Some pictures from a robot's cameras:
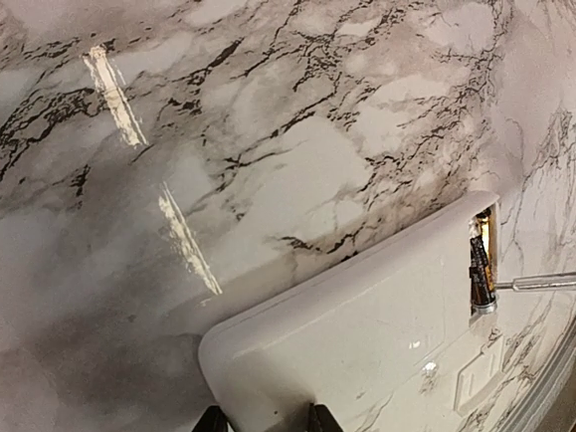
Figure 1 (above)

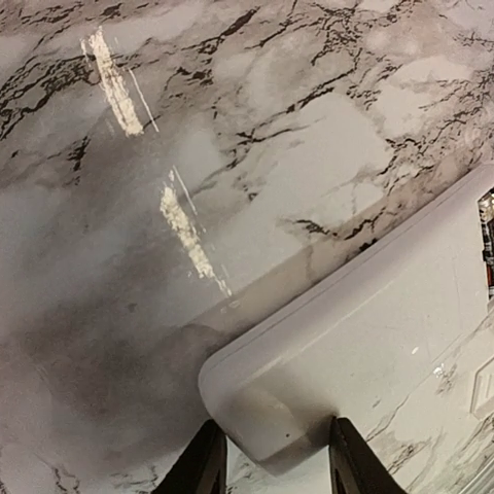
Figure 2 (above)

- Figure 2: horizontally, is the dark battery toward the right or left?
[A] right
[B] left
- [A] right
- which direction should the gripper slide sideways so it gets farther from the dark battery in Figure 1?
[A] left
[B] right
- [A] left
